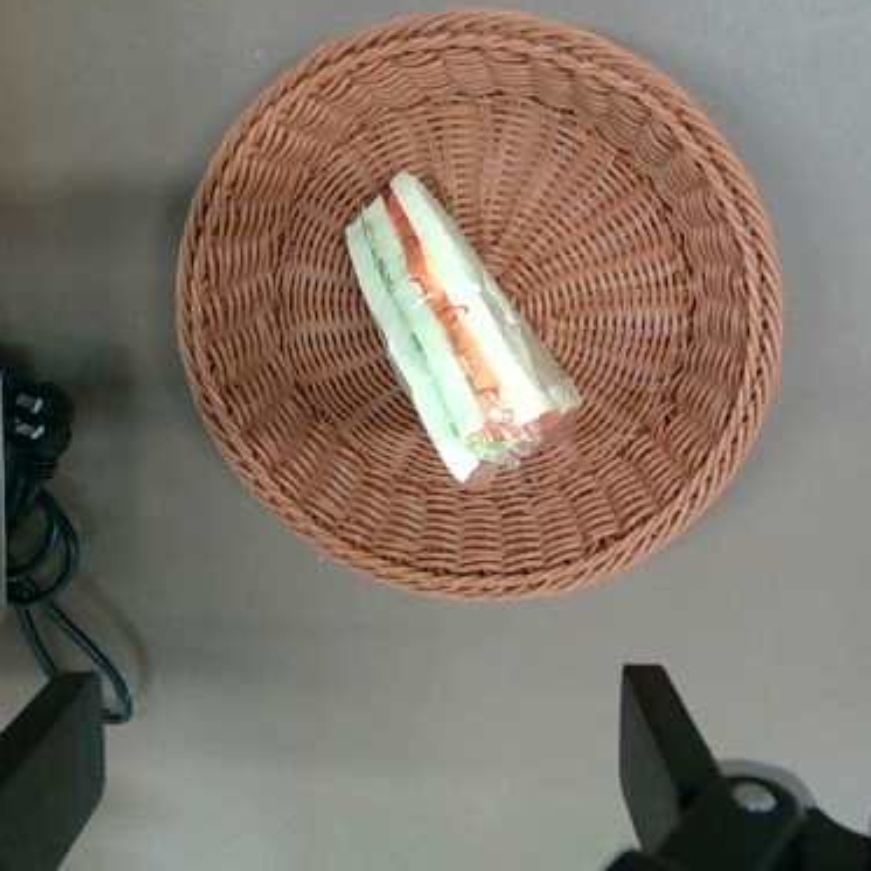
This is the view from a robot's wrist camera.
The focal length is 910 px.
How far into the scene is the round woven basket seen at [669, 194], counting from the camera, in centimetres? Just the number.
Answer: 45
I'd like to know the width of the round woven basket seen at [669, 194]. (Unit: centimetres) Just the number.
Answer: 29
